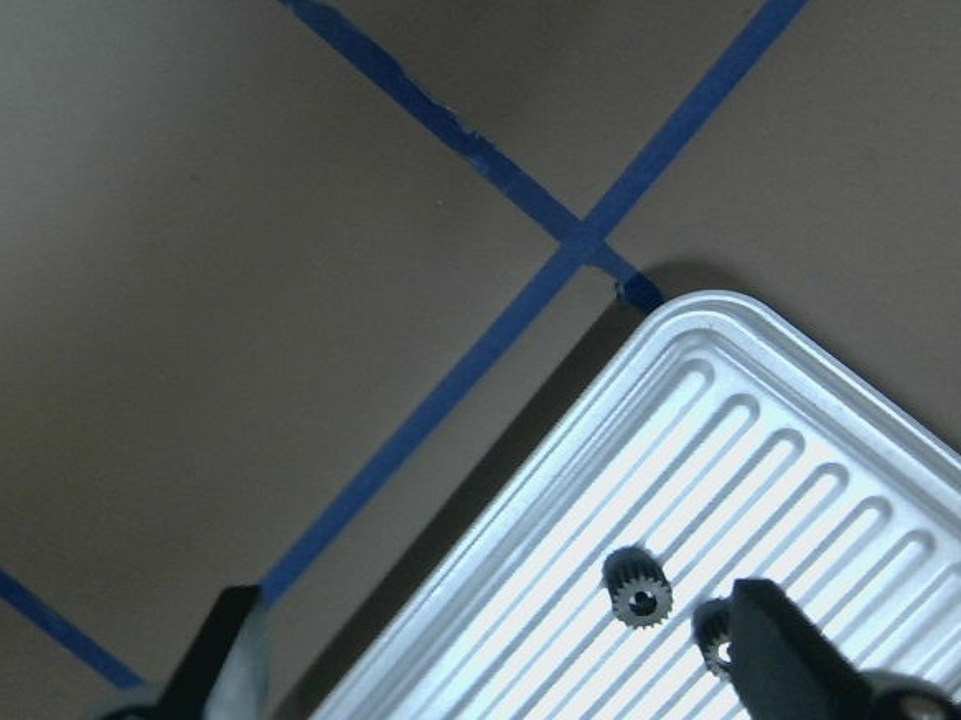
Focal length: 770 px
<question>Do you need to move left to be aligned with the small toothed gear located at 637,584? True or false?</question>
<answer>false</answer>
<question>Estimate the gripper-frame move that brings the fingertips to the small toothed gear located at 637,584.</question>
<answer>right 57 mm, down 44 mm, forward 102 mm</answer>
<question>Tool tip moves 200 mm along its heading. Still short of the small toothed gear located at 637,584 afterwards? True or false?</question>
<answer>false</answer>
